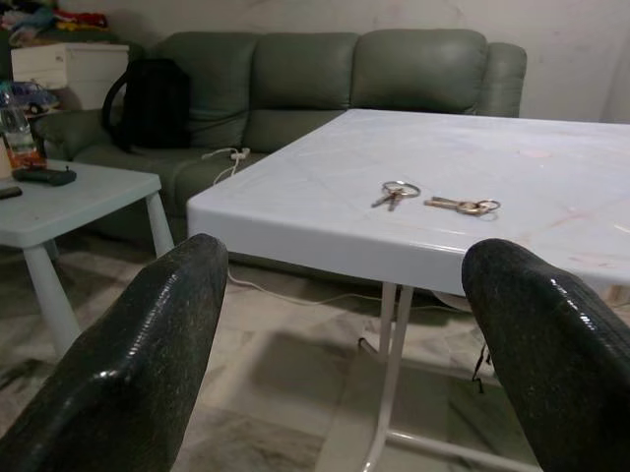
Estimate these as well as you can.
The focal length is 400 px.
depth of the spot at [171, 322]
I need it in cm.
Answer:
6.6
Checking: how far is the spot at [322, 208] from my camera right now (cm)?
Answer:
39.2
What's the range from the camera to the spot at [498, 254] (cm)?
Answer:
9.0
